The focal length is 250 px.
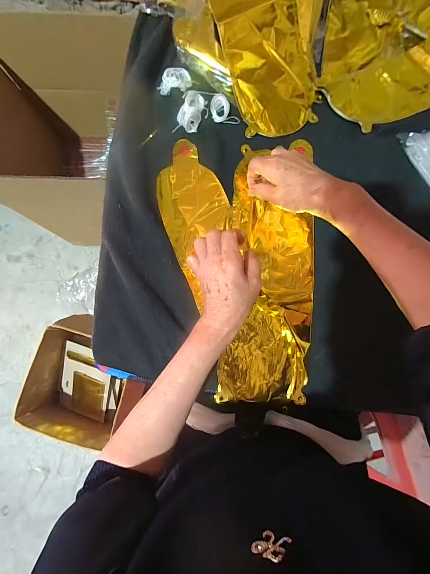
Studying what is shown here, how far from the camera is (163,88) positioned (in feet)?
1.323

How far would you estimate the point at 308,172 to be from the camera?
12.05 inches

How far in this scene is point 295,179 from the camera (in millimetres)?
313

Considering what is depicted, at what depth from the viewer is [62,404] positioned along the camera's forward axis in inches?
33.57

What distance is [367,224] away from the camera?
0.277 meters

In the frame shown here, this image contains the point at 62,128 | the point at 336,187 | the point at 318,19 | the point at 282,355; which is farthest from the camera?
the point at 62,128

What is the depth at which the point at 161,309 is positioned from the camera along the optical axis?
14.42 inches

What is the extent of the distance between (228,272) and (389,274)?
184mm

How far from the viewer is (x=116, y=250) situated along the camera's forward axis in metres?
0.378

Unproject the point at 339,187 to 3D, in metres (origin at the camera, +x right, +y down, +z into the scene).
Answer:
(0.147, -0.117, 0.292)

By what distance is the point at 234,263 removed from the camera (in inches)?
12.66

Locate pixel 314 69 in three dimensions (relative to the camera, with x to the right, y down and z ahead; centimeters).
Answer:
(16.2, -35.6, 40.7)

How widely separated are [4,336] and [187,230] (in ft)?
3.569

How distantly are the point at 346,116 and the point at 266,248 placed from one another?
0.842ft

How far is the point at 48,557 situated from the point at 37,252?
113.2cm

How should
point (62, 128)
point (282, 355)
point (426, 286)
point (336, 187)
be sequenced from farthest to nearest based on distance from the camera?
point (62, 128), point (282, 355), point (336, 187), point (426, 286)

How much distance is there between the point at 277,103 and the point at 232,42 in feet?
0.389

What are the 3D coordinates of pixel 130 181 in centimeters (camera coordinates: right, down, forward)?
(-13.2, -16.4, 38.6)

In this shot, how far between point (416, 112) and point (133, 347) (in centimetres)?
60.1

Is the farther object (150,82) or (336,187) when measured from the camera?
(150,82)

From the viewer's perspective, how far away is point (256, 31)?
399mm

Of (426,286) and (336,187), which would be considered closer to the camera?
(426,286)

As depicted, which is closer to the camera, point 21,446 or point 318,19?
point 318,19
